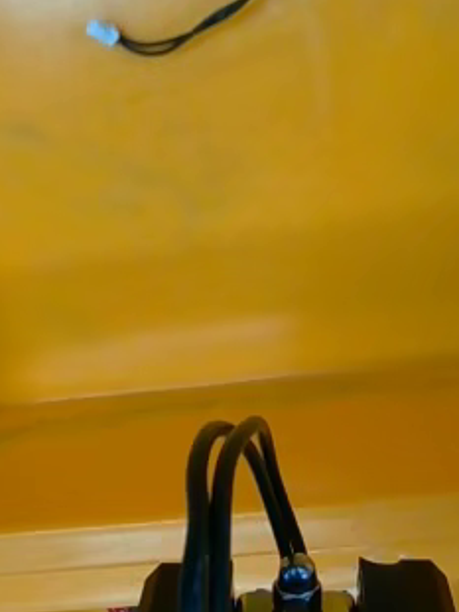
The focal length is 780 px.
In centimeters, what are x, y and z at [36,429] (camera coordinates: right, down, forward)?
(-6.8, 4.3, 28.9)

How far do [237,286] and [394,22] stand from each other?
3.99 inches

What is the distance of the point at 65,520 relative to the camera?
239mm

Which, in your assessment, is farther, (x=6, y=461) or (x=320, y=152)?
(x=6, y=461)

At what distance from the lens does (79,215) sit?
265 millimetres

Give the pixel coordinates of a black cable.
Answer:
(223, 510)

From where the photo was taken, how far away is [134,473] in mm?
253

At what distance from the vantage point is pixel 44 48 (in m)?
0.242

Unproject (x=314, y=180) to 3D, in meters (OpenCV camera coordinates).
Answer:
(0.027, -0.041, 0.247)

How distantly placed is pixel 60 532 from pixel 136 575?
1.01 inches

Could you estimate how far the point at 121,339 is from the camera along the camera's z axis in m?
0.283

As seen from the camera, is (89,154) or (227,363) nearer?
(89,154)

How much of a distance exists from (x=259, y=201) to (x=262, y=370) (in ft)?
0.206

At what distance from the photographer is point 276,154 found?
0.245 metres

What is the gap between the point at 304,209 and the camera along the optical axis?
25.2 centimetres

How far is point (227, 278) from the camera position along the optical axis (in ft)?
0.874

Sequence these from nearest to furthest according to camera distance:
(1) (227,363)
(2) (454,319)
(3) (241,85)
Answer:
(3) (241,85), (2) (454,319), (1) (227,363)

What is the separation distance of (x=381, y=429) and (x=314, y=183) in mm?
81
